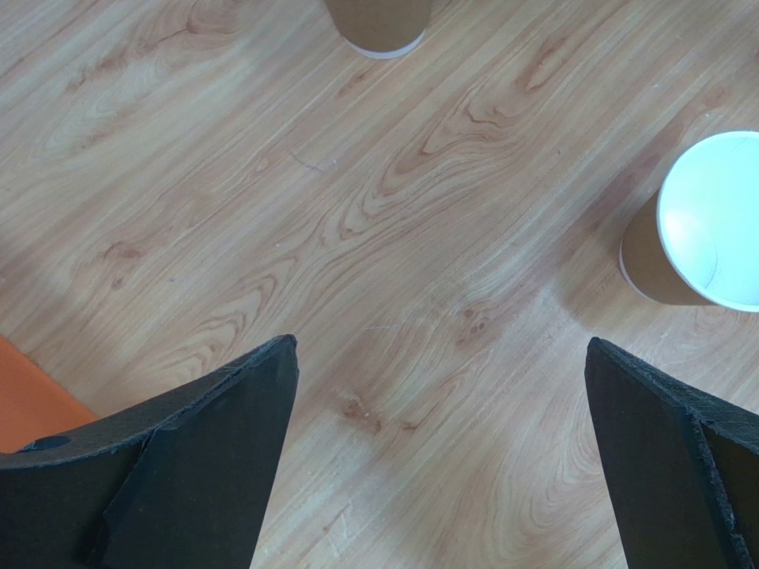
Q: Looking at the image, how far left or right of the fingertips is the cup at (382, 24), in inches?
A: It's 1.5 inches left.
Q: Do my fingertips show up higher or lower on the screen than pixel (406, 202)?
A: The fingertips are lower in the picture.
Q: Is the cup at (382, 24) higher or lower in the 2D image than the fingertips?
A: The cup at (382, 24) is higher in the 2D image.
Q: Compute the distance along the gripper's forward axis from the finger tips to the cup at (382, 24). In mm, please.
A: 241 millimetres or so.
